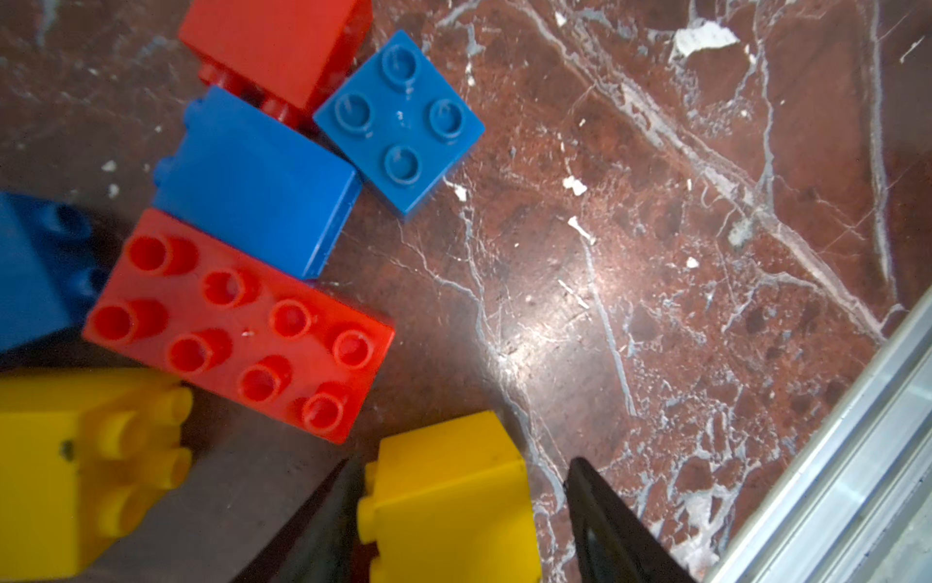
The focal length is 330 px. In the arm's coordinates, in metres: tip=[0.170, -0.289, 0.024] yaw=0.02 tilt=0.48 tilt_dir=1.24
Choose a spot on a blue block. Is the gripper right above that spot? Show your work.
Blue block: pixel (396, 118)
Going straight down, the gripper lands at: (461, 479)
Error right in the image ≈ -0.018 m
Error up in the image ≈ 0.092 m
Image right, in the arm's axes = (cos(yaw), sin(yaw)) = (cos(0.02), sin(0.02)) = (1.000, 0.020)
Image up, in the arm's axes = (-sin(yaw), cos(yaw)) = (-0.020, 1.000)
Move = error right × image right + error up × image up = -0.018 × (1.000, 0.020) + 0.092 × (-0.020, 1.000) = (-0.020, 0.092) m
New position = tip + move = (0.170, -0.289) + (-0.020, 0.092) = (0.150, -0.197) m
Length of the move = √((-0.020)² + 0.092²) = 0.094 m
Lined up (within 0.02 m)? 0.094 ≥ 0.02, so no
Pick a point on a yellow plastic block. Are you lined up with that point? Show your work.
Yellow plastic block: pixel (444, 513)
Going straight down, the gripper lands at: (461, 479)
Error right in the image ≈ -0.007 m
Error up in the image ≈ 0.000 m
Image right, in the arm's axes = (cos(yaw), sin(yaw)) = (cos(0.02), sin(0.02)) = (1.000, 0.020)
Image up, in the arm's axes = (-sin(yaw), cos(yaw)) = (-0.020, 1.000)
Move = error right × image right + error up × image up = -0.007 × (1.000, 0.020) + 0.000 × (-0.020, 1.000) = (-0.007, 0.000) m
New position = tip + move = (0.170, -0.289) + (-0.007, 0.000) = (0.163, -0.289) m
Length of the move = √((-0.007)² + 0.000²) = 0.007 m
Lined up (within 0.02 m)? 0.007 < 0.02, so yes
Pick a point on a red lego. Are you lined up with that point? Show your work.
Red lego: pixel (195, 308)
Going straight down, the gripper lands at: (461, 479)
Error right in the image ≈ -0.066 m
Error up in the image ≈ 0.046 m
Image right, in the arm's axes = (cos(yaw), sin(yaw)) = (cos(0.02), sin(0.02)) = (1.000, 0.020)
Image up, in the arm's axes = (-sin(yaw), cos(yaw)) = (-0.020, 1.000)
Move = error right × image right + error up × image up = -0.066 × (1.000, 0.020) + 0.046 × (-0.020, 1.000) = (-0.067, 0.045) m
New position = tip + move = (0.170, -0.289) + (-0.067, 0.045) = (0.103, -0.244) m
Length of the move = √((-0.067)² + 0.045²) = 0.081 m
Lined up (within 0.02 m)? 0.081 ≥ 0.02, so no
